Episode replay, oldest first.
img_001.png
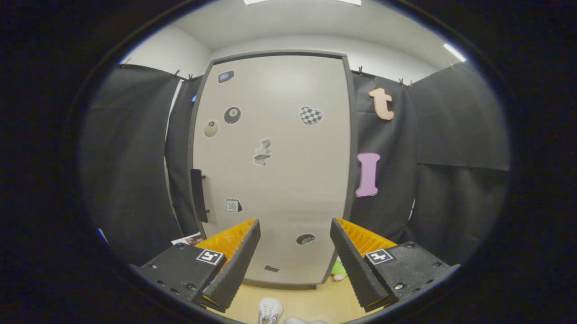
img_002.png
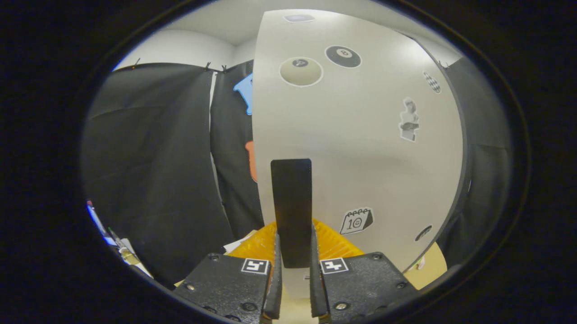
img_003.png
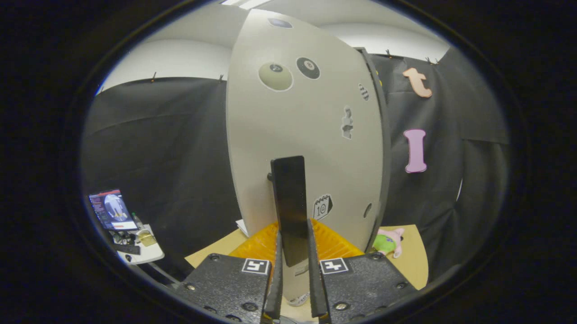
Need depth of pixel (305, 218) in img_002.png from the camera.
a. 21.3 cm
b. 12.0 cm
b
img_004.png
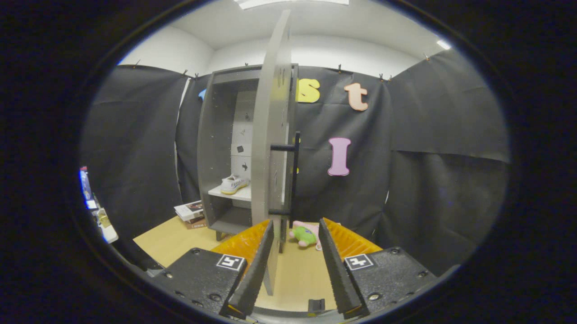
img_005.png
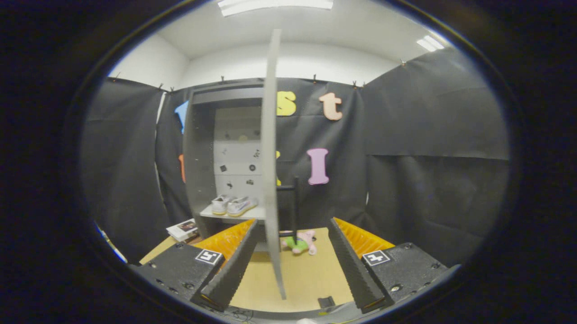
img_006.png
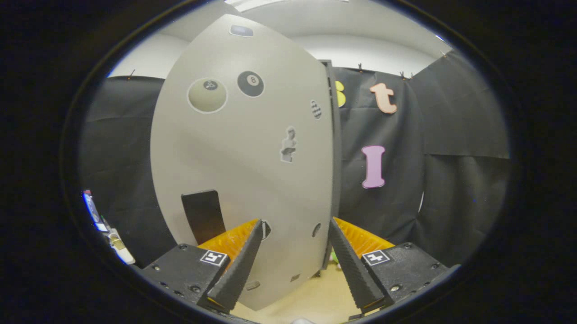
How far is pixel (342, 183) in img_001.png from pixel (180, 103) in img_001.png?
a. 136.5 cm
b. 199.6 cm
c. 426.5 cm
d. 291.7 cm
a
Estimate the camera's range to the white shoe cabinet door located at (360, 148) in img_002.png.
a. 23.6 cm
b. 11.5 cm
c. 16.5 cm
c
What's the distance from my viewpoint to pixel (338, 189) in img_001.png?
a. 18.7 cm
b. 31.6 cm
b
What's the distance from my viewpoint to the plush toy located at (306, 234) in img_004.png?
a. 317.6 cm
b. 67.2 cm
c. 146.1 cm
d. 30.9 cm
b
